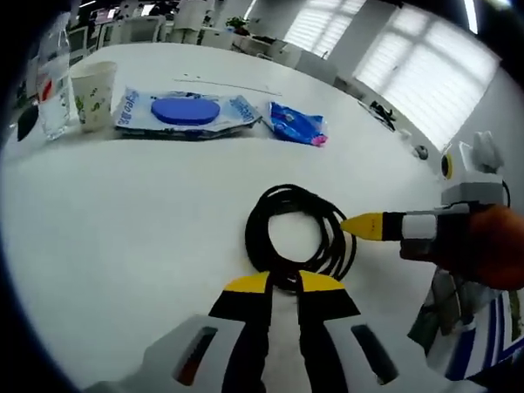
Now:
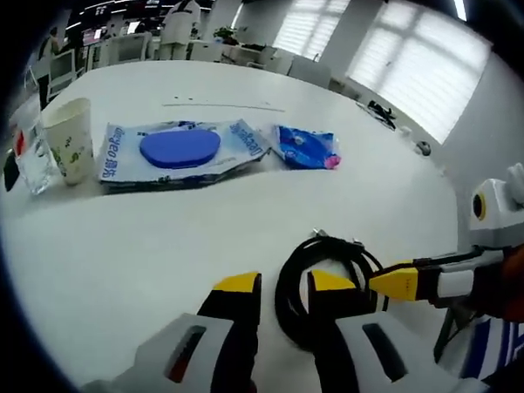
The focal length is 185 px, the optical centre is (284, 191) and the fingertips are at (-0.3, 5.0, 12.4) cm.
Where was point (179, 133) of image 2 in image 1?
[185, 100]
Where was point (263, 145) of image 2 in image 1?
[255, 114]
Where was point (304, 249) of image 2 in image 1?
[275, 194]
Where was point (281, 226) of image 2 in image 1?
[263, 179]
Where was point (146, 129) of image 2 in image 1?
[158, 94]
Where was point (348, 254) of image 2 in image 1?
[320, 210]
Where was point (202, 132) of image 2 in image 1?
[206, 101]
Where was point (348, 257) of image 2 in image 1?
[320, 213]
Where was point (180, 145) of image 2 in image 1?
[185, 109]
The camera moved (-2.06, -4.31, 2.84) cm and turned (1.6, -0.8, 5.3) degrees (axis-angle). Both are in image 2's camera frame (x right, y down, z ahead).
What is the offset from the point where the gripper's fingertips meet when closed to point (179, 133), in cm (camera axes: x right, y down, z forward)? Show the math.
Same point in image 1: (185, 100)
Lens distortion: too large to triangulate
Depth: about 21.0 cm
Right of the camera: about -14.1 cm
Down from the camera: about -7.7 cm
Offset = (right, down, depth) - fingertips = (-14.1, -7.7, 21.0) - (-0.3, 5.0, 12.4) = (-13.8, -12.7, 8.6) cm
Between the fingers? no
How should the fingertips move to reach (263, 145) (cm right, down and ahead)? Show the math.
Same point in image 1: (255, 114)
Lens distortion: too large to triangulate
Depth: about 22.7 cm
Right of the camera: about -2.6 cm
Down from the camera: about -5.8 cm
Offset = (right, down, depth) - fingertips = (-2.6, -5.8, 22.7) - (-0.3, 5.0, 12.4) = (-2.3, -10.8, 10.3) cm
Between the fingers? no
